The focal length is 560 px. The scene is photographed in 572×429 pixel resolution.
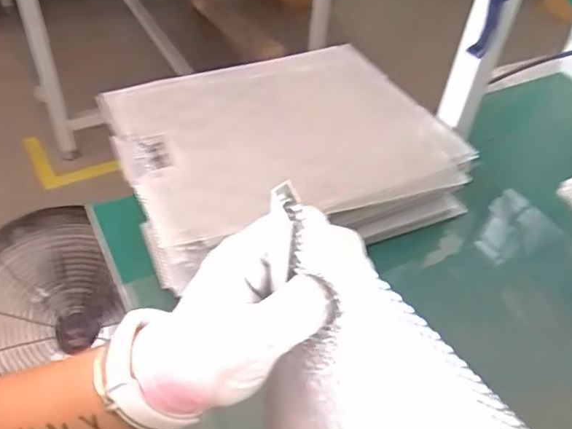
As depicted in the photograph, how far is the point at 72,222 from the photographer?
3.469 ft

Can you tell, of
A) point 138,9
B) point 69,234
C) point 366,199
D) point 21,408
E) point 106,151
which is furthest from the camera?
point 138,9

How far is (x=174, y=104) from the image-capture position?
0.685 m

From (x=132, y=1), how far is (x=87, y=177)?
3.426 ft

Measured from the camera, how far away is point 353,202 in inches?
23.29

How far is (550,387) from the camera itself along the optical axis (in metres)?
0.720

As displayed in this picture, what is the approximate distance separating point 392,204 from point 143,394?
38.2 centimetres

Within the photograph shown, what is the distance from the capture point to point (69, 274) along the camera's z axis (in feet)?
3.525

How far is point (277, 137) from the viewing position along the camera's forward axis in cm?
63.9

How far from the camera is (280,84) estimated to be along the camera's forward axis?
2.331 feet

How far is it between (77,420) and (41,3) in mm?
2645

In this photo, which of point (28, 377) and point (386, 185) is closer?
point (28, 377)

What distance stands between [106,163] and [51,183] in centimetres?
22.8

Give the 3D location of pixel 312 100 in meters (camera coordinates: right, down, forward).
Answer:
(0.032, -0.138, 0.681)

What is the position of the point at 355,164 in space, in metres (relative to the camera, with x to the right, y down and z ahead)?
(0.078, -0.056, 0.626)

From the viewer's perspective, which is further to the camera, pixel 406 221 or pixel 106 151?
pixel 106 151

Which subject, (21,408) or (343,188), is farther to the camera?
(343,188)

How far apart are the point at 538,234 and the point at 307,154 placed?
24.04 inches

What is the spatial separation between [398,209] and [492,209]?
1.920ft

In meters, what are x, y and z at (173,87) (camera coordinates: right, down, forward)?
(-0.142, -0.161, 0.711)

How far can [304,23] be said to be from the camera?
2.283 m

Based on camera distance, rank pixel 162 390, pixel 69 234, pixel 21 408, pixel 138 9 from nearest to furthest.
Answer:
pixel 162 390 < pixel 21 408 < pixel 69 234 < pixel 138 9

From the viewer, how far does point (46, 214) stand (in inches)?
41.97
